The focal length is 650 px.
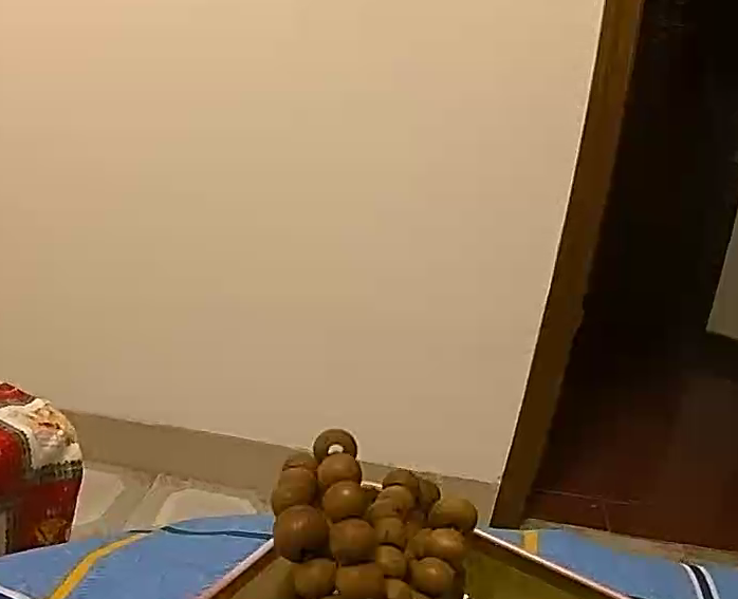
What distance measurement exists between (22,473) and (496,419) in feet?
3.266

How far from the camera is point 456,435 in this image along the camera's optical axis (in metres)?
1.247

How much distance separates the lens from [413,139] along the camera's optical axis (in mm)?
1097

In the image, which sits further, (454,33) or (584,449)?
(584,449)

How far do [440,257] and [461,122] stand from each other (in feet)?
0.802

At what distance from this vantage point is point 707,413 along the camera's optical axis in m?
2.104

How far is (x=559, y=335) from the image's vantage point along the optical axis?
45.97 inches

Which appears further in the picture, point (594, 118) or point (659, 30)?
point (659, 30)

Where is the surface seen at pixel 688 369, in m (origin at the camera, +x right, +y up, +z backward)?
(1.367, -0.235, -2.558)

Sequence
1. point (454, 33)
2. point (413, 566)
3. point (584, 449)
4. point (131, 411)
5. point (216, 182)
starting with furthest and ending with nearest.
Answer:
point (584, 449), point (131, 411), point (216, 182), point (454, 33), point (413, 566)

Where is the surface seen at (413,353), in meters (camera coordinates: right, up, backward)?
(0.083, -0.100, -1.204)

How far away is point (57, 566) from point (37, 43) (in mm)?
1204

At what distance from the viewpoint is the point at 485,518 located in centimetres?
127.8

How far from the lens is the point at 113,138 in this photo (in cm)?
113.7

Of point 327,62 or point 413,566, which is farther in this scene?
point 327,62

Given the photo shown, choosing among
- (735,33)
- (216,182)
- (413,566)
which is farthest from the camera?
(735,33)

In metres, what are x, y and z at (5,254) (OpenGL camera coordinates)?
(-0.746, 0.139, -1.214)

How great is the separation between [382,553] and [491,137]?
105.1cm

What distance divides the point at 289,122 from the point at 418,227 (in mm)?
291

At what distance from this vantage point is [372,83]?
1079 millimetres

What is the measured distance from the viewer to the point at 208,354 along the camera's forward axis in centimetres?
124.5

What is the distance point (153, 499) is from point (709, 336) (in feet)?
8.172

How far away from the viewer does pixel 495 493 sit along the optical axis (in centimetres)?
126.4
